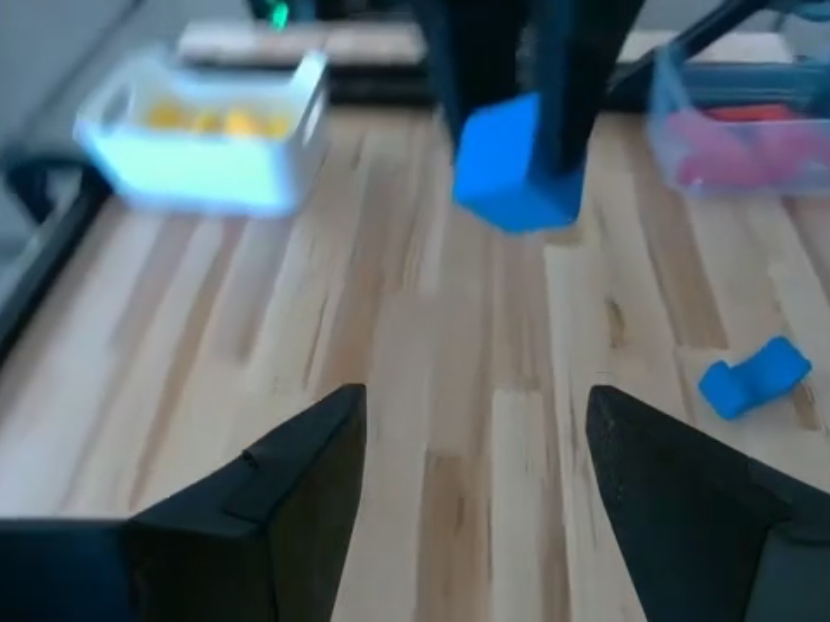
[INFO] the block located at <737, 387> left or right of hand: right
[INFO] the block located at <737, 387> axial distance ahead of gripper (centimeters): 22.7
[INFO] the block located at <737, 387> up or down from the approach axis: down
